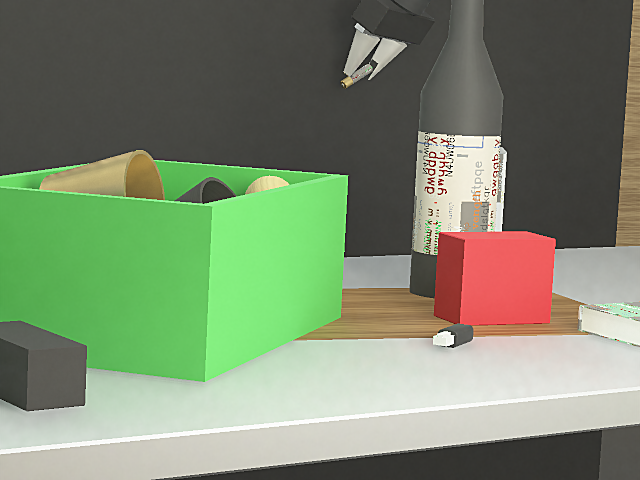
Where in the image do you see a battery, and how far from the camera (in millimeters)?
[356, 76], 2022 millimeters

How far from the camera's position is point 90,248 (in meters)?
1.20

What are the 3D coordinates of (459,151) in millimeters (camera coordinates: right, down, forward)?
(126, -80, 1569)

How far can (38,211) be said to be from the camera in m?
1.21

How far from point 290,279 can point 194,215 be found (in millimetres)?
179

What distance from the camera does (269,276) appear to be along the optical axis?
1.28 m

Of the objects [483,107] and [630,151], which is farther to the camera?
[630,151]

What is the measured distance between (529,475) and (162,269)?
1.21m

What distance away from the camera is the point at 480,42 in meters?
1.58

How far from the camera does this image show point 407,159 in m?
2.11

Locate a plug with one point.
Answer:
[454,335]

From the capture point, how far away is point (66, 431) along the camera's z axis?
3.376 ft

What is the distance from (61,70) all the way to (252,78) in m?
0.24

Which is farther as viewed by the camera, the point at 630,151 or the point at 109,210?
the point at 630,151

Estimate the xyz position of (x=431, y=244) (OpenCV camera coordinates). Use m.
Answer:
(0.102, 0.004, 1.587)

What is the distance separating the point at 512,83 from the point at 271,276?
964 millimetres

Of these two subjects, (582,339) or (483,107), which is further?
(483,107)

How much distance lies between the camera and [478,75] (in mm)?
1570

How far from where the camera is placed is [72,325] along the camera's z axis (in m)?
1.21
